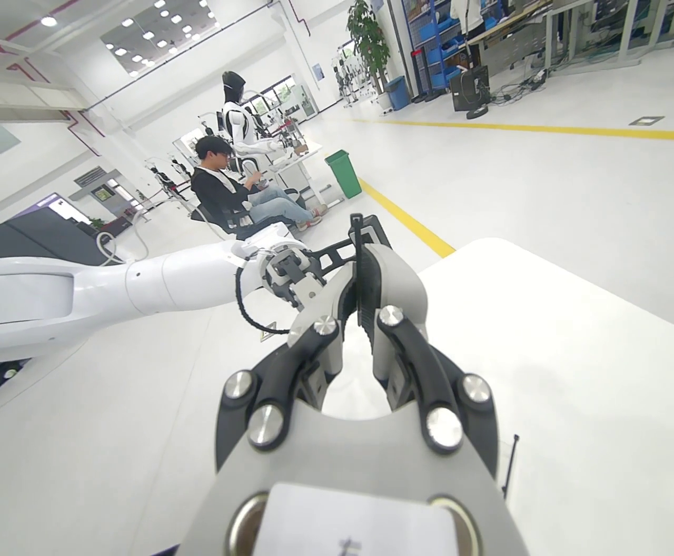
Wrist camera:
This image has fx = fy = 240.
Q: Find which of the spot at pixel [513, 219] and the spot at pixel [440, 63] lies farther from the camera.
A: The spot at pixel [440, 63]
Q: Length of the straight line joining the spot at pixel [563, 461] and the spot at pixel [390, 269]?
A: Around 0.33m
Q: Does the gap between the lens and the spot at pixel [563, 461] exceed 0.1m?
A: Yes
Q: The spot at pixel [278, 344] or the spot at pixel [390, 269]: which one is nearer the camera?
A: The spot at pixel [390, 269]
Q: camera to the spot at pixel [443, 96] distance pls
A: Around 4.05m
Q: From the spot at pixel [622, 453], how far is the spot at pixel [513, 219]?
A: Around 1.48m
